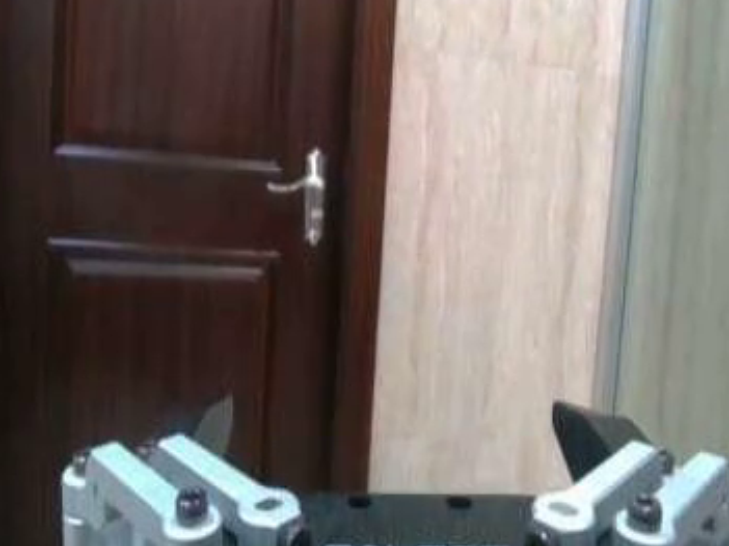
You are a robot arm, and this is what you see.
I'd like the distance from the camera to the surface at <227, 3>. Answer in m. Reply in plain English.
Estimated at 1.30 m.

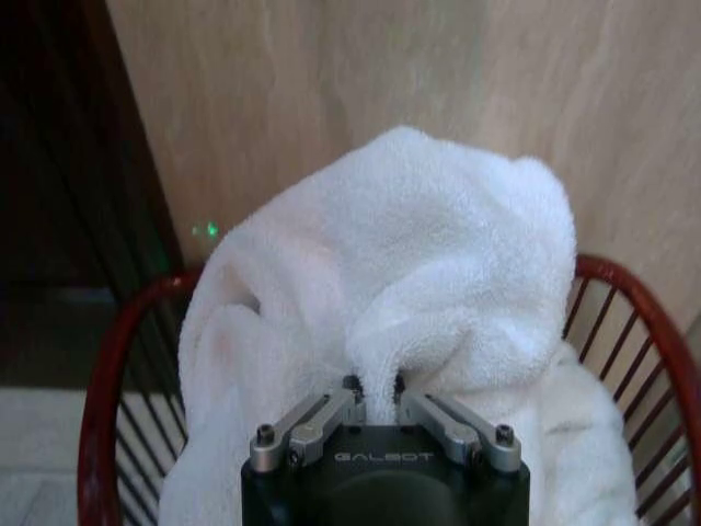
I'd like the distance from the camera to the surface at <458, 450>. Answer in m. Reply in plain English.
Estimated at 0.12 m.

